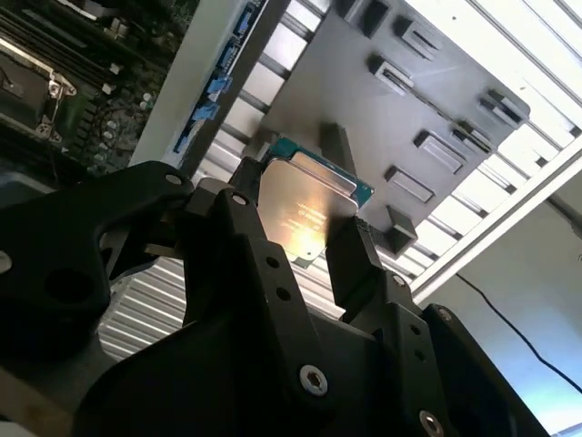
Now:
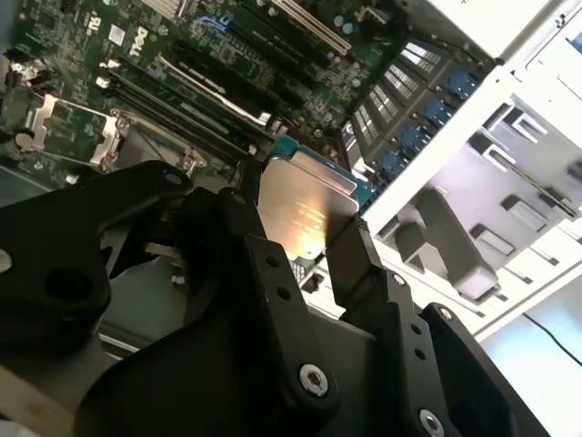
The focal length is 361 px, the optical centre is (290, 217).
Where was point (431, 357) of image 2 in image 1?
on the gripper
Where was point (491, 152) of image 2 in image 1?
[386, 71]
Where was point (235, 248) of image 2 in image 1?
on the gripper
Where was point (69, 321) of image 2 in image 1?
on the gripper
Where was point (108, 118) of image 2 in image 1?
out of view
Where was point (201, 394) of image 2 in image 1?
on the gripper
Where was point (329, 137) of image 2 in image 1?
hidden
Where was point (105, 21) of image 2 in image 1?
out of view
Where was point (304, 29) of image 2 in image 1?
out of view
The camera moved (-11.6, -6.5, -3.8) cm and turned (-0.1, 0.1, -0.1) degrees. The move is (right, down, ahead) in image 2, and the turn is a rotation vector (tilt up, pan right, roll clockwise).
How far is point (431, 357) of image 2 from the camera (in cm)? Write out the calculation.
Same point in image 1: it moves with the camera, so can't triangulate
Depth ≈ 8.4 cm
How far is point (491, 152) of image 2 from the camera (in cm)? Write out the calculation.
Same point in image 1: (386, 71)
Lens distortion: small
Corrected for the turn = (386, 71) rotated by (0.1, -0.1, 0.1) degrees = (386, 71)
Shift in x = 386 − 491 = -105 px
Pixels from centre = 386 − 290 = 96 px
Depth = (focal length × move right − pixels from centre × move ahead) / shift = (361 × (-11.6) − 96 × (-3.8)) / (-105) = (-4187.6 − (-364.8)) / (-105) = -3822.8 / (-105) = 36.4 cm
